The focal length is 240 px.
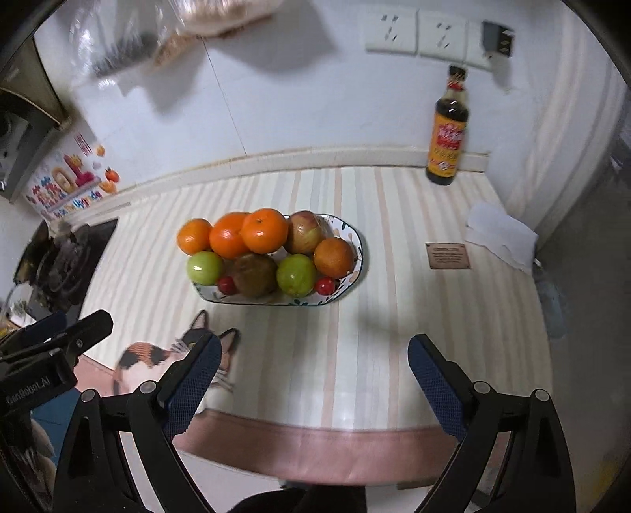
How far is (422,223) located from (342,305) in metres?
0.203

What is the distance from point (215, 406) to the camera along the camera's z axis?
11.19 inches

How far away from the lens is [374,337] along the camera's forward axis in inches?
12.13

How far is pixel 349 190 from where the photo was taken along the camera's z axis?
0.452 meters

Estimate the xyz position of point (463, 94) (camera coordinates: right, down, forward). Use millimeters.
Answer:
(250, -291, 272)

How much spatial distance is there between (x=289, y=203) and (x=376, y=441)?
0.420m

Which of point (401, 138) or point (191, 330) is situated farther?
point (401, 138)

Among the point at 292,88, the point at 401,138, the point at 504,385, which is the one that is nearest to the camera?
the point at 504,385

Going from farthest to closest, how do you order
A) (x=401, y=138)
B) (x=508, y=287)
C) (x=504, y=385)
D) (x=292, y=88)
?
(x=401, y=138) > (x=292, y=88) > (x=508, y=287) > (x=504, y=385)

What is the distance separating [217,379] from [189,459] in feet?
0.483

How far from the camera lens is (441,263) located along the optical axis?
0.347m

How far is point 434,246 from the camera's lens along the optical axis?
0.363 meters

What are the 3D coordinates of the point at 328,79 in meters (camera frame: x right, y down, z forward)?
(0.025, -0.329, 0.330)

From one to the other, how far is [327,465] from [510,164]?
65.7 cm

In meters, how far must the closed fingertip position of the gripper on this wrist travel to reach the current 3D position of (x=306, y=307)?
0.216

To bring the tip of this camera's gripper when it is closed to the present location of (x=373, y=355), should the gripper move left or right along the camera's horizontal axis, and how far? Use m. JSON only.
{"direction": "right", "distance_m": 0.076}

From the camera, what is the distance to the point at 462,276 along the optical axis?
0.330 meters

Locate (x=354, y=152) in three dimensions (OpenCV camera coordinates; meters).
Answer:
(0.084, -0.239, 0.460)

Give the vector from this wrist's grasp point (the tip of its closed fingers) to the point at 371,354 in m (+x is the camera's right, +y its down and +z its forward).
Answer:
(0.074, 0.075, 0.168)

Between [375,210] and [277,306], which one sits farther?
[375,210]

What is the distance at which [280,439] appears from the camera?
255mm

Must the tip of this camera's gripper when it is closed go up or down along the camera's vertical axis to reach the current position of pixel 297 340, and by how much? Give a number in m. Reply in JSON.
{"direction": "down", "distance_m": 0.061}

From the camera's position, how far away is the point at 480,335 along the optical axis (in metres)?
0.281

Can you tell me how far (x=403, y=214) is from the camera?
0.404 m

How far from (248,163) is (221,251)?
254 mm

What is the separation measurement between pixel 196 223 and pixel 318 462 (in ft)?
1.273
